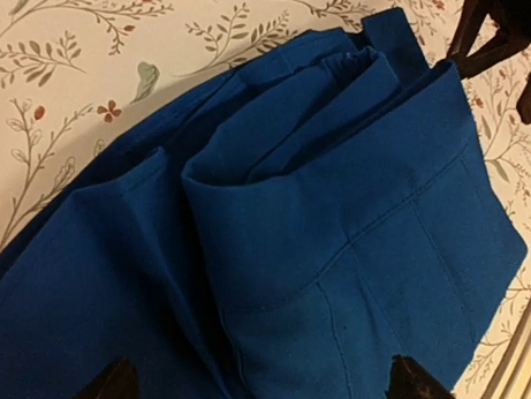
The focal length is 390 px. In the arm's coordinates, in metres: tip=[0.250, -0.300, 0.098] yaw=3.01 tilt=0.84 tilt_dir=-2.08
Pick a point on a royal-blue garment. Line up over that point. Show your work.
Royal-blue garment: pixel (234, 266)
Spot straight below the gripper: (202, 351)
Offset right in the picture ~ 0.005 m
Offset up in the picture ~ 0.035 m
Picture right, in the arm's axes = (cos(yaw), sin(yaw)) = (cos(3.01), sin(3.01)) = (-0.991, 0.131)
Picture up, in the arm's axes = (-sin(yaw), cos(yaw)) = (-0.131, -0.991)
Move = offset right * picture right + offset up * picture up = 0.005 * (-0.991, 0.131) + 0.035 * (-0.131, -0.991) = (-0.010, -0.034) m
Target = tip + move = (0.250, -0.300) + (-0.010, -0.034) = (0.240, -0.334) m
Length of the move = sqrt((-0.010)**2 + (-0.034)**2) = 0.035 m
Lined up already (within 0.02 m)? 0.035 >= 0.02, so no
